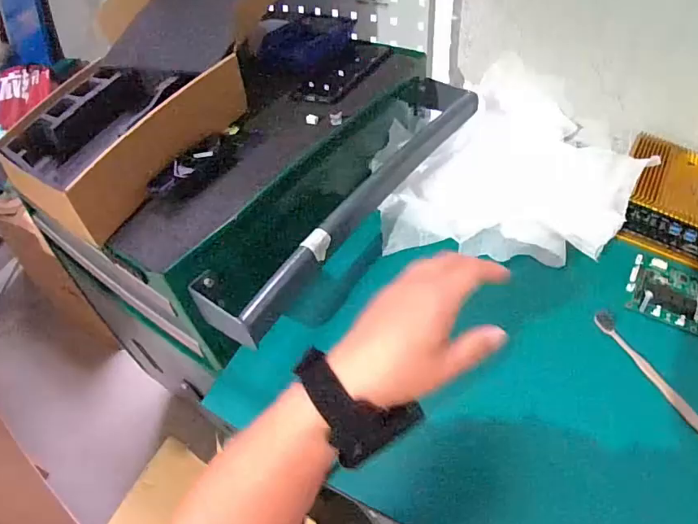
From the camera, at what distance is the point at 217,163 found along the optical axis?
21.87 inches

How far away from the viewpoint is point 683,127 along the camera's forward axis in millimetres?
570

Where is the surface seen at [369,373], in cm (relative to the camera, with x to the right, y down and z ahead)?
(1.2, 6.7, 29.9)

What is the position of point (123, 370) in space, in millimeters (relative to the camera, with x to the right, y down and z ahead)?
(-861, 335, 1688)

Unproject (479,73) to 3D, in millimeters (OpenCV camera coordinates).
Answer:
(180, -296, 722)

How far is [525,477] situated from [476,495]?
0.154 feet

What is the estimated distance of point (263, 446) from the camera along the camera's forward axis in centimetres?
30.5

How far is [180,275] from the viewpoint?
1.595ft

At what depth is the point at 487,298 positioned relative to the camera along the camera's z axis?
52.4cm

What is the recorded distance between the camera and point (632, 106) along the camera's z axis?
0.611 meters

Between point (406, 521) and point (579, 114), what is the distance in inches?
23.66

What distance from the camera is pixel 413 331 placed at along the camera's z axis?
0.305 metres

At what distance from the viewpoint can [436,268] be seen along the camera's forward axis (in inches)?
13.28

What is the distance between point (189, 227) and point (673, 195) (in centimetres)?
54.9

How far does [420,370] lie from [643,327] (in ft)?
1.004

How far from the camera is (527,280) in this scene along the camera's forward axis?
20.68 inches
